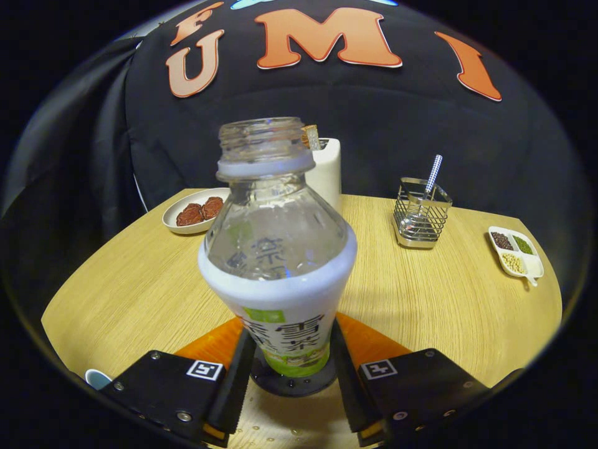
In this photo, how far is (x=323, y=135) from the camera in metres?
0.437

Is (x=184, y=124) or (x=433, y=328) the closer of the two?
(x=433, y=328)

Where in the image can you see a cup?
[97,378]

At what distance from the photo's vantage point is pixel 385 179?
0.451 m

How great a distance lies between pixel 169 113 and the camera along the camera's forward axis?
1.728ft

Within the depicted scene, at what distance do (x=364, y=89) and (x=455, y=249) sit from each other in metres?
0.409

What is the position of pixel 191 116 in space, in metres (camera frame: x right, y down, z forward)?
(-0.349, -0.412, 0.516)

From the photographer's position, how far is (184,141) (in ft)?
1.924

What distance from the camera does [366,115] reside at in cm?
37.5

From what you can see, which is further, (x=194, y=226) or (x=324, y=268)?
(x=194, y=226)

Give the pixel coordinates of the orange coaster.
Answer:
(369,343)

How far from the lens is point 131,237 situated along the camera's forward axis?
1.243ft

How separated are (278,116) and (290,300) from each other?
0.511 m

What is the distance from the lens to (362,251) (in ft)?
0.958

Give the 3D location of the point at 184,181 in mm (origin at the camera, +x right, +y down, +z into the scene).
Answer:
(-447, -200, 699)

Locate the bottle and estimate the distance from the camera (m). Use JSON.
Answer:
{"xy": [279, 249], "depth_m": 0.064}

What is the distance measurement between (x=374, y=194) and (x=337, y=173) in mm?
271

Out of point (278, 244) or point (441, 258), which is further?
point (441, 258)

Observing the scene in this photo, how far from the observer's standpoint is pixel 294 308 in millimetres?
64

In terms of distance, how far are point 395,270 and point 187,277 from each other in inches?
11.53
